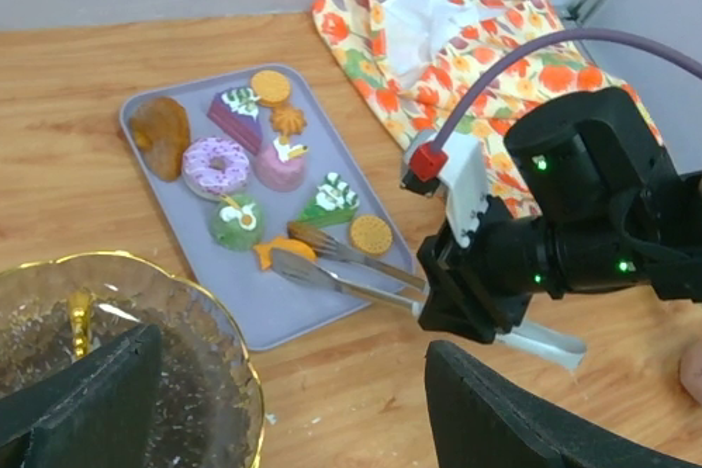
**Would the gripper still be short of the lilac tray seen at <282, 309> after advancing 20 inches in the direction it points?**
no

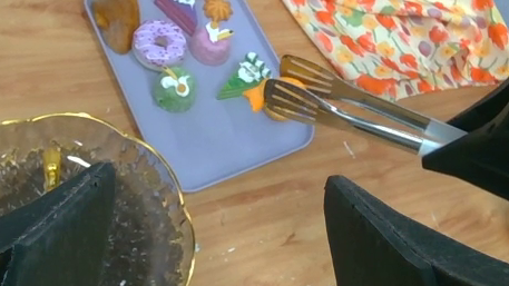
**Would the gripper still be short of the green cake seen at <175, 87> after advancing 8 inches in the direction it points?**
yes

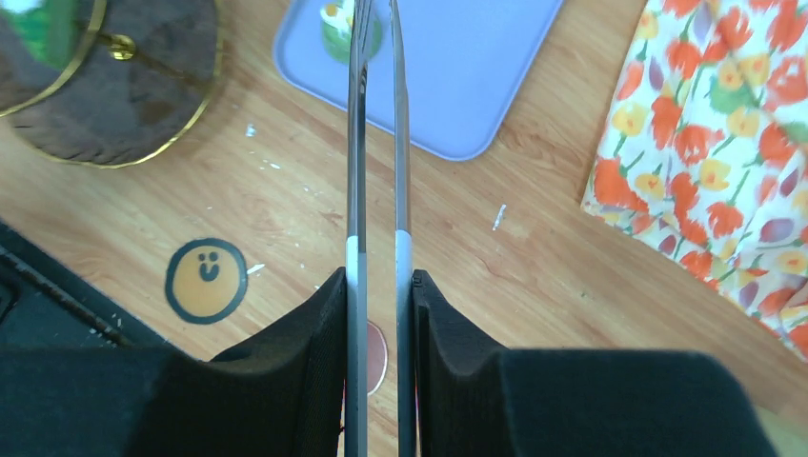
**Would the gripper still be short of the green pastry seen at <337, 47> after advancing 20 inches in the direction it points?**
no

